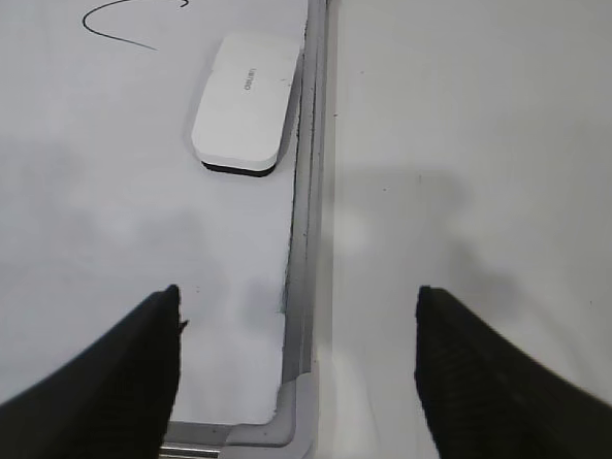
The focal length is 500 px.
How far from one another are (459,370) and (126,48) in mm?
427

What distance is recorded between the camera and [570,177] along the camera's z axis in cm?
40.0

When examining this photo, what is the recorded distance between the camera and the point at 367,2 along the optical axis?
502 millimetres

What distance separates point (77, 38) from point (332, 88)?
0.23 meters

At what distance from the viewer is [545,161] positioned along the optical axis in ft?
1.34

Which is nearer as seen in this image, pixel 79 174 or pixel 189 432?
pixel 189 432

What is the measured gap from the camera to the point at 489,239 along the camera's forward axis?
36.5 centimetres

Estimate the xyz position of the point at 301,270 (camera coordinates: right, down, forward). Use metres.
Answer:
(-0.003, 0.027, 0.334)

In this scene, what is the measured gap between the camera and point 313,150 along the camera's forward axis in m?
0.39

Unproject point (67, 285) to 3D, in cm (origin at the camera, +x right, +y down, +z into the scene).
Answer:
(-14.9, 3.5, 31.8)

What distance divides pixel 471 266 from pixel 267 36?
241 mm

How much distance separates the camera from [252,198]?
362 mm

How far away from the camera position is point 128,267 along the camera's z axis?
0.33 m

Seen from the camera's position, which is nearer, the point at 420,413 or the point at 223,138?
the point at 420,413

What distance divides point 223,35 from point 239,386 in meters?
0.31

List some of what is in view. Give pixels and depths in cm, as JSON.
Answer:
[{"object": "eraser", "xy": [245, 103], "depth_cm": 36.6}]

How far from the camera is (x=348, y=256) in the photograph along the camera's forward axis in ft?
1.15

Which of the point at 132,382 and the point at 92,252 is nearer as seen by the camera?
the point at 132,382
